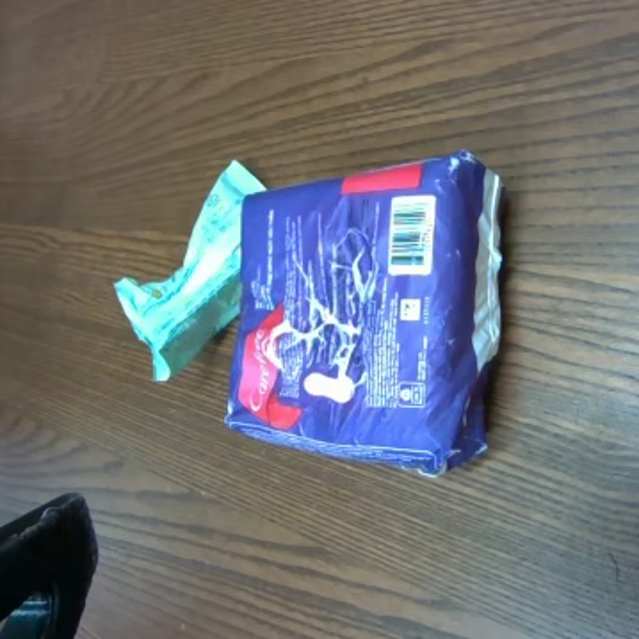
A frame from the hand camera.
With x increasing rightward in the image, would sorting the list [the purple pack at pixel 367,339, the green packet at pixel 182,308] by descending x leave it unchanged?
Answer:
yes
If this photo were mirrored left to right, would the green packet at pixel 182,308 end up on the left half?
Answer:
no
